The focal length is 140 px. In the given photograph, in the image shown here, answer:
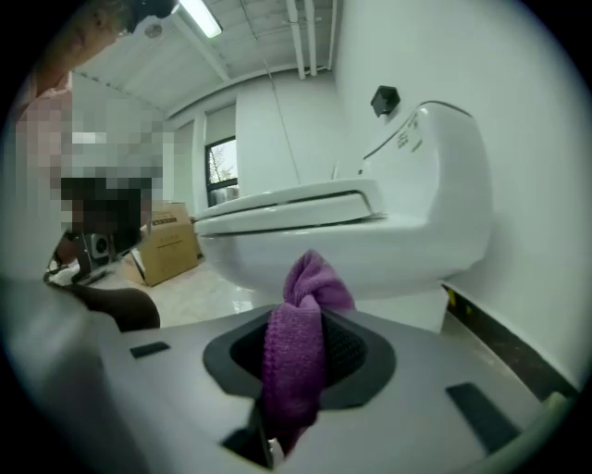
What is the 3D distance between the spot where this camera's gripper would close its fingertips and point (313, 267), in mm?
32

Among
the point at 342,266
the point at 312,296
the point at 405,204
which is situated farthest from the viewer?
the point at 405,204

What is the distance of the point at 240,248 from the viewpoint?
219 mm

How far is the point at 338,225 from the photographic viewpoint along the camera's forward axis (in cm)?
19.3

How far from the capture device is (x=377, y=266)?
0.593 ft

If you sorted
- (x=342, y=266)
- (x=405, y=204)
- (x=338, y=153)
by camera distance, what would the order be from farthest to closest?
(x=338, y=153) → (x=405, y=204) → (x=342, y=266)

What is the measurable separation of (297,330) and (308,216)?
0.141 metres

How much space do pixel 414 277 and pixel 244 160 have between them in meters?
2.156

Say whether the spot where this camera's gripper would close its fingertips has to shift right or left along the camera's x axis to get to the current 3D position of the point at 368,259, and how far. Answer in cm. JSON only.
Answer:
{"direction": "right", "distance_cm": 10.1}

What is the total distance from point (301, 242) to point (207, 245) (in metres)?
0.198

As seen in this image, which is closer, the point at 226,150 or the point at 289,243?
the point at 289,243

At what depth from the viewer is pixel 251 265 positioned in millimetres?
222

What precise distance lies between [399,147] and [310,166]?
5.103 ft

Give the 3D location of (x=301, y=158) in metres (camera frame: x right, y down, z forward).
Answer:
(0.011, -0.978, 1.668)

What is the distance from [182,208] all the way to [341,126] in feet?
6.882

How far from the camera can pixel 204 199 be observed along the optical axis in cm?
206.1

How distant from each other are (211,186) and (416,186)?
8.857ft

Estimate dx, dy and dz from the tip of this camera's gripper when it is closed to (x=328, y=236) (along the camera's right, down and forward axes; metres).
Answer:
(0.045, -0.051, 0.076)

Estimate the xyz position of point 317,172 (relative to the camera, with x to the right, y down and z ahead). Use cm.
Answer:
(22.0, -78.1, 166.4)

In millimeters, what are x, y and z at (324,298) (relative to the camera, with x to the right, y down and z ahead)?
(18, 48, 99)

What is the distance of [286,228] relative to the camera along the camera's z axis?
19.6 cm

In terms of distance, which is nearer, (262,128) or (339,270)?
(339,270)

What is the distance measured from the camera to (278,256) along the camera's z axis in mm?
203

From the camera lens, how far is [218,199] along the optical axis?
212.8cm

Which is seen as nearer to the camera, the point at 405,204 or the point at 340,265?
the point at 340,265

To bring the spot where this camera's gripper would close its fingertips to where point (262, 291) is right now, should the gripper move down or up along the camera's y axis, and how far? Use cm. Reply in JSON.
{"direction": "down", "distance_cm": 5.6}

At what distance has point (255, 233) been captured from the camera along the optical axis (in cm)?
20.4
